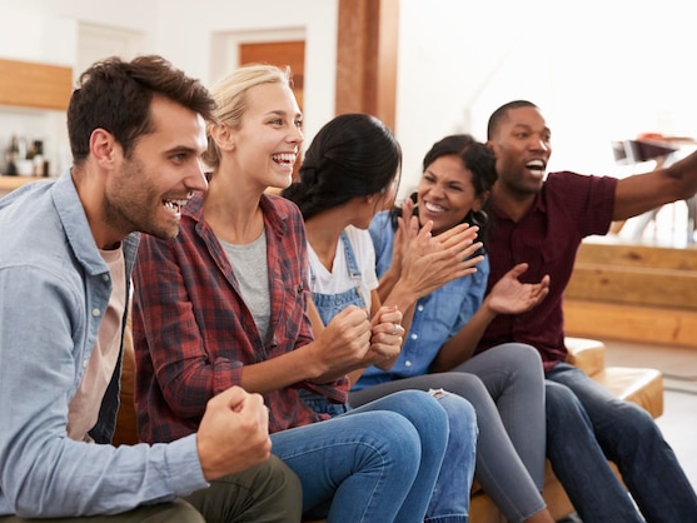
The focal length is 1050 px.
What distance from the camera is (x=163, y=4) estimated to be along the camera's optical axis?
855 cm

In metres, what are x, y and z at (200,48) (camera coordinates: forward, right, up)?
(8.33, -1.17, 1.69)

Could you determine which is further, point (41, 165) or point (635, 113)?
point (635, 113)

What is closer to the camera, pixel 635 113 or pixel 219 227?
pixel 219 227

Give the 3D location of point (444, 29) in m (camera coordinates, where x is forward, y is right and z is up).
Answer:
(7.71, 0.71, 1.70)

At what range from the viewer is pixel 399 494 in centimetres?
198

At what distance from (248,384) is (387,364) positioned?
0.73 m

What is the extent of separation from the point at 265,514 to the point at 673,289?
5846mm

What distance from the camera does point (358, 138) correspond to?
257cm

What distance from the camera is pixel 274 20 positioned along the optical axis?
7.93 m

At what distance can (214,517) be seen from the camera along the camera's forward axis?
1.85 meters

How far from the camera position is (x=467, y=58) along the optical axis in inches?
316

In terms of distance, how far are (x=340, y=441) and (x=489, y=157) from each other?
1312mm

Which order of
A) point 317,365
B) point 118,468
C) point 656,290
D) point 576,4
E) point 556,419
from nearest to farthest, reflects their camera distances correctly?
point 118,468 → point 317,365 → point 556,419 → point 656,290 → point 576,4

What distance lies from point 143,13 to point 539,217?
6046mm

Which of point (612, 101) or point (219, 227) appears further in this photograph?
point (612, 101)

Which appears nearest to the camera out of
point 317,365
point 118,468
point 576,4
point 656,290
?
point 118,468

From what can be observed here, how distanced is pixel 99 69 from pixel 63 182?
19 centimetres

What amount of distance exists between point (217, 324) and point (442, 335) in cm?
99

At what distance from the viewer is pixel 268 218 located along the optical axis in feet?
7.49

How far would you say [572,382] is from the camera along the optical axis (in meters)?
3.07

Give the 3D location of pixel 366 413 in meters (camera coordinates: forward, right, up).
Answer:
(2.01, 0.03, -0.29)

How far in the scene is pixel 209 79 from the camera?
830 cm
